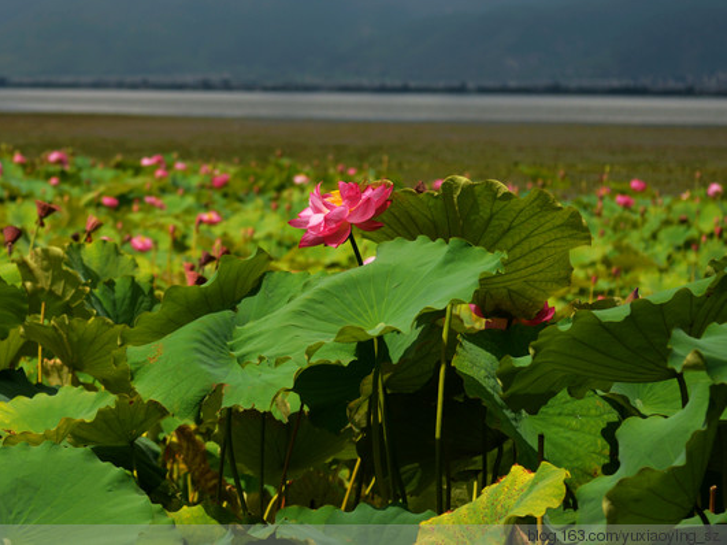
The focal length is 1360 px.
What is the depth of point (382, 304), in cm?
254.2
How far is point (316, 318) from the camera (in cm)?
251.2
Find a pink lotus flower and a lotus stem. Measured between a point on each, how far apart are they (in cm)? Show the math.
Pink lotus flower: pixel (341, 212), depth ≈ 259.1 cm
Lotus stem: pixel (440, 412), depth ≈ 242.8 cm
Difference in the image plane ≈ 38.9 cm
Depth difference = 259.1 - 242.8 = 16.3 cm
Total distance = √(difference in the image plane² + depth difference²) = √(38.9² + 16.3²) = 42.2 cm
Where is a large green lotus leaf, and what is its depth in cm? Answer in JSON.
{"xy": [368, 299], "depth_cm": 255.1}
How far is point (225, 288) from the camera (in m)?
2.835
